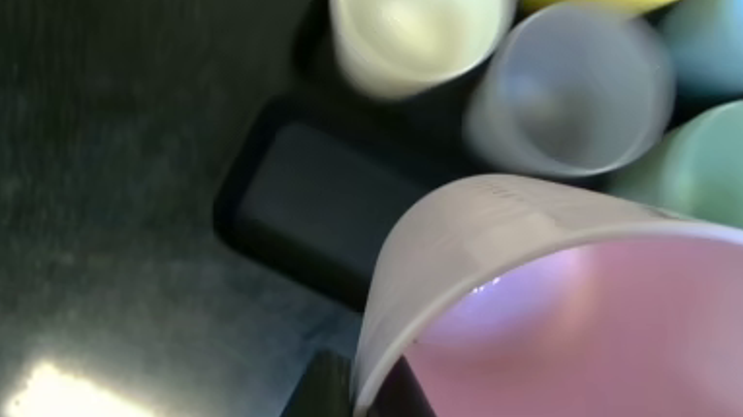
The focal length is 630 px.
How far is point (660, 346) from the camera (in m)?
0.12
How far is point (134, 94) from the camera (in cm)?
33.8
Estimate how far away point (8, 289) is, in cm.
32.4
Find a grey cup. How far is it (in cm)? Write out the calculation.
Position in the image: (569, 84)
Opposite edges: (487, 70), (666, 122)
Size in pixels = √((666 − 487)² + (122 − 70)²) = 186 px
Actual size ≈ 7.9 cm
Depth = focal length × actual size ÷ size in pixels = 630 × 7.9 ÷ 186 = 26.8 cm
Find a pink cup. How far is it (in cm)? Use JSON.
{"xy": [648, 371], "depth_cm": 12.7}
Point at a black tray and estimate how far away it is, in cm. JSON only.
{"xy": [297, 206], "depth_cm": 33.9}
